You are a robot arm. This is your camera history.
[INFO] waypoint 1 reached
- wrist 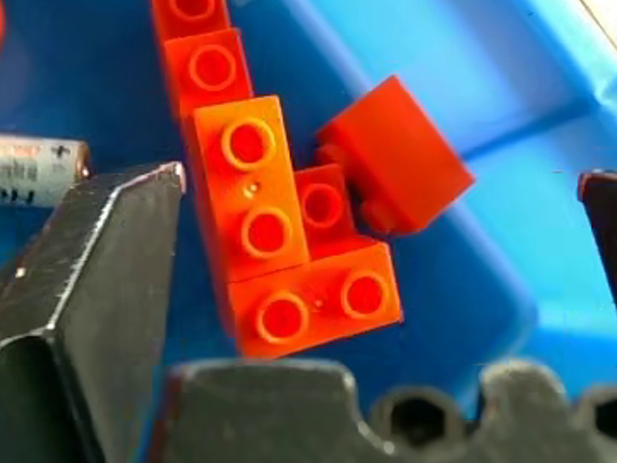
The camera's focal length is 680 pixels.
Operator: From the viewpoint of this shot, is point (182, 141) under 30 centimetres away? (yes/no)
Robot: yes
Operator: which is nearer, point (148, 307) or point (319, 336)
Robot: point (148, 307)
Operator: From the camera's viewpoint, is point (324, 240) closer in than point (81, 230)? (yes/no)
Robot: no
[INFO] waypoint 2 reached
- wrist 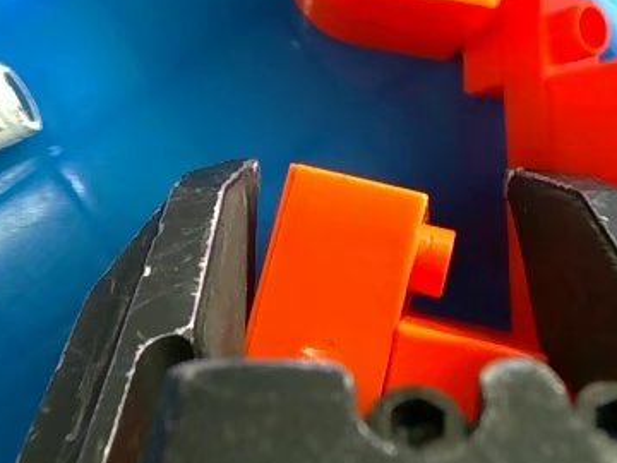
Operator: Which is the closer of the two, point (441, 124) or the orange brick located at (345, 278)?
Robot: the orange brick located at (345, 278)
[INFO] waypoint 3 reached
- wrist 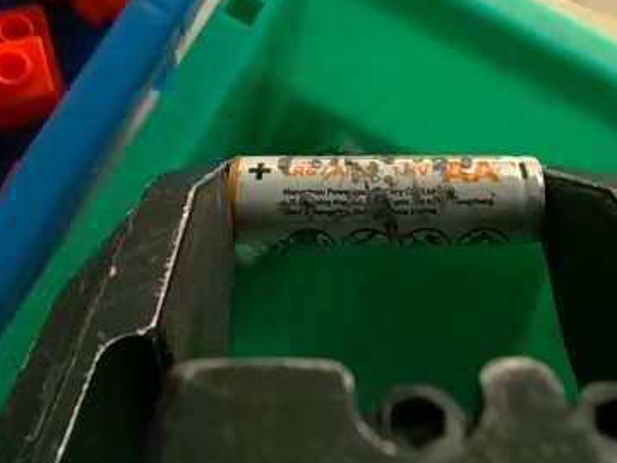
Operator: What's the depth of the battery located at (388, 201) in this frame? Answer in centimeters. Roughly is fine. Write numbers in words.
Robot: ten centimetres
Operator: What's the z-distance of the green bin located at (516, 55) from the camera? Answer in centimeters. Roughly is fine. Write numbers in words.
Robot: thirteen centimetres
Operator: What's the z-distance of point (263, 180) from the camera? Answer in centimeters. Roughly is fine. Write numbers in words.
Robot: ten centimetres
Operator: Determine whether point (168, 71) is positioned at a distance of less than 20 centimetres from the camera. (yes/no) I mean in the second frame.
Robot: yes
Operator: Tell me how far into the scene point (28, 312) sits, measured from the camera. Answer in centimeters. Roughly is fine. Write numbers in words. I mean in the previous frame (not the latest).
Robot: eleven centimetres
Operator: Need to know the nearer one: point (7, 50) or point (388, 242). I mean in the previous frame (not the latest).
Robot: point (388, 242)
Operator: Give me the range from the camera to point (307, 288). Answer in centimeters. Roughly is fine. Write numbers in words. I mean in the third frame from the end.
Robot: twelve centimetres
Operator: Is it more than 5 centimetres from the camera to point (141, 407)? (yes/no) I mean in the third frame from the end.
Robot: yes
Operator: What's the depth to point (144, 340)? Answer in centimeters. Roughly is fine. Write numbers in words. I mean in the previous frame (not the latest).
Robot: six centimetres
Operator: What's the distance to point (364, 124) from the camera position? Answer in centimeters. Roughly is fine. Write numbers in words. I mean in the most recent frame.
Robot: sixteen centimetres
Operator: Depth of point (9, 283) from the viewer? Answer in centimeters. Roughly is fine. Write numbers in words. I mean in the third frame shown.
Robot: twelve centimetres
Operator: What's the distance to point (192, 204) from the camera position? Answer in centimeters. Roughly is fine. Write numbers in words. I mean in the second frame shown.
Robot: eight centimetres
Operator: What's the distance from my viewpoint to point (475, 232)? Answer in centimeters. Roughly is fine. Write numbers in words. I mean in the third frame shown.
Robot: ten centimetres
